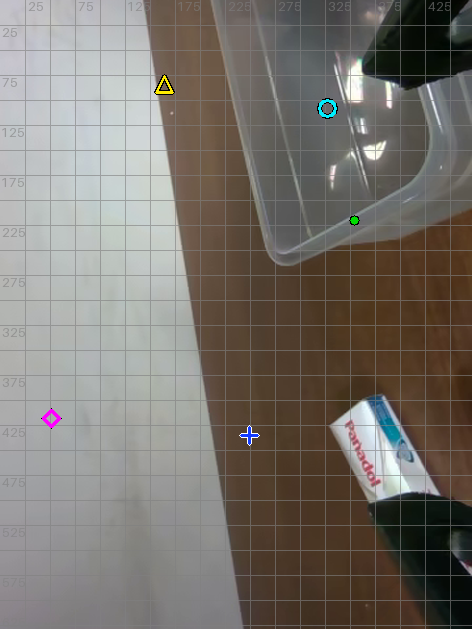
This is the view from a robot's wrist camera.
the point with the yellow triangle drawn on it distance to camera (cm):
62
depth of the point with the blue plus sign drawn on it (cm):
52
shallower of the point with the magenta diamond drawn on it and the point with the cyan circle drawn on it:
point with the cyan circle drawn on it
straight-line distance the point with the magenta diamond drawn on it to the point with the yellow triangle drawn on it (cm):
50
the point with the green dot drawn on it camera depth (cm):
20
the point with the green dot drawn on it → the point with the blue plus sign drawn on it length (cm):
38
